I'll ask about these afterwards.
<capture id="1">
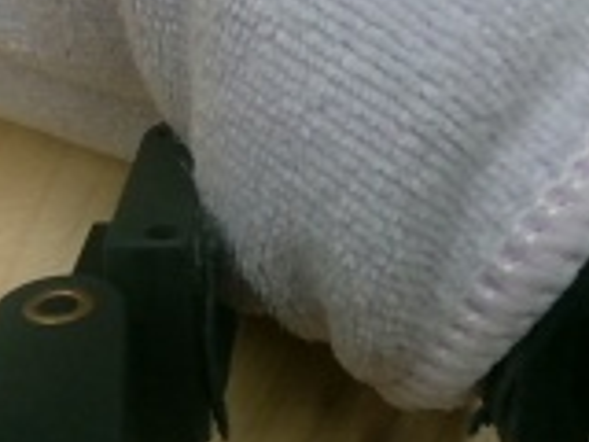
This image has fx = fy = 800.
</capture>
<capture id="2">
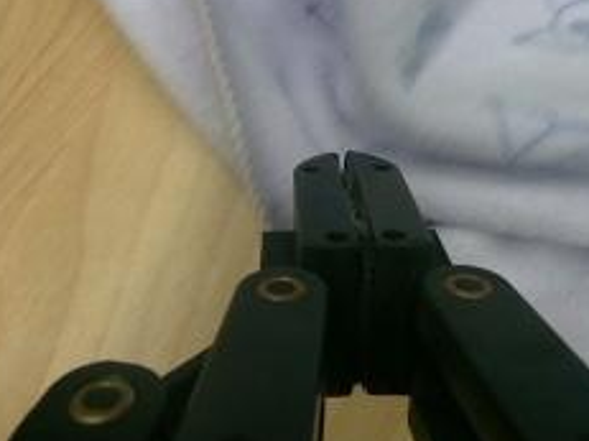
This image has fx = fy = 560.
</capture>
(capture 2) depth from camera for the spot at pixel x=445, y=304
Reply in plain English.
The camera is separated from the spot at pixel x=445, y=304 by 7.3 centimetres.

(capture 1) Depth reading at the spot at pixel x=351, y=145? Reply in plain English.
The camera sees the spot at pixel x=351, y=145 at a depth of 8.1 centimetres.

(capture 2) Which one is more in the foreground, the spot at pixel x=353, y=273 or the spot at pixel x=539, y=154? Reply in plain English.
Checking the spot at pixel x=353, y=273 against the spot at pixel x=539, y=154, the one with less depth is the spot at pixel x=353, y=273.

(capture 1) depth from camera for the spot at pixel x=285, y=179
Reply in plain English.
The z-distance from the camera to the spot at pixel x=285, y=179 is 8.6 centimetres.

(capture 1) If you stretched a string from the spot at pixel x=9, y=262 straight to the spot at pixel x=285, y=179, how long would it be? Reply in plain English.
The vector from the spot at pixel x=9, y=262 to the spot at pixel x=285, y=179 has a length of 6.6 centimetres.

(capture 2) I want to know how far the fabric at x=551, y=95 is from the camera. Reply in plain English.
The image puts the fabric at x=551, y=95 at a depth of 10.9 centimetres.

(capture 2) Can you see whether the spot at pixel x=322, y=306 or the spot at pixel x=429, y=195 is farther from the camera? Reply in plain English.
As for the spot at pixel x=322, y=306 and the spot at pixel x=429, y=195, the farther away is the spot at pixel x=429, y=195.

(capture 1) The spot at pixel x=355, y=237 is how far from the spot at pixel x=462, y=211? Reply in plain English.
The segment joining the spot at pixel x=462, y=211 and the spot at pixel x=355, y=237 has a length of 1.1 centimetres.

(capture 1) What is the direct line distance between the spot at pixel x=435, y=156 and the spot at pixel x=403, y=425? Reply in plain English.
The segment joining the spot at pixel x=435, y=156 and the spot at pixel x=403, y=425 has a length of 5.9 centimetres.

